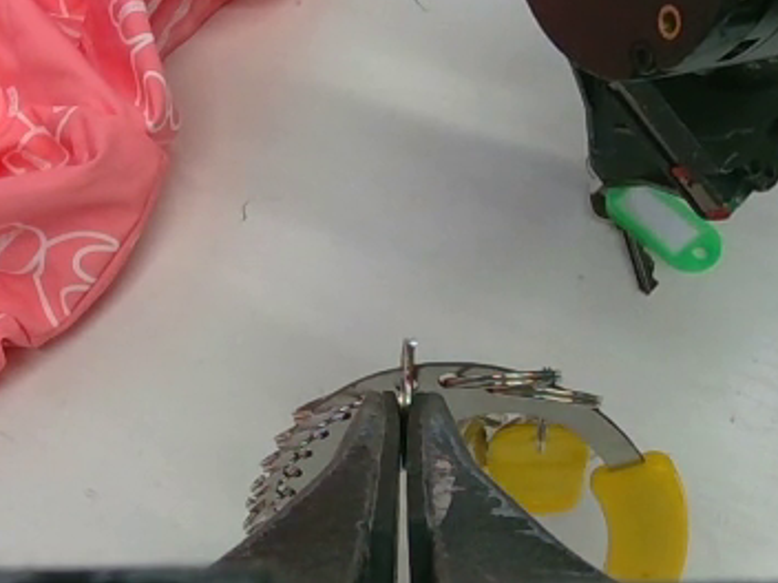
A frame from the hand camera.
Query: If a cord tied at the lens exactly reached the green-tagged key @ (657, 217), would it be too short for the yellow-tagged key @ (642, 493)?
Result: no
Query: Which way should a virtual pan shift the view, right or left, so that the green-tagged key @ (657, 217) drifts toward the centre?
Result: right
Query: A rangefinder aimed at the yellow-tagged key @ (642, 493) accidentally measured the green-tagged key @ (657, 217) instead. Is the resulting reading for the yellow-tagged key @ (642, 493) too low or too high?
Result: too high
Query: Gripper's trailing side when heading for the yellow-tagged key @ (642, 493), camera view: left or right?
Result: left
Query: If rows were numbered upward starting from the bottom edge, which of the green-tagged key @ (657, 217) or the yellow-tagged key @ (642, 493) would be in a lower-numbered row?
Result: the yellow-tagged key
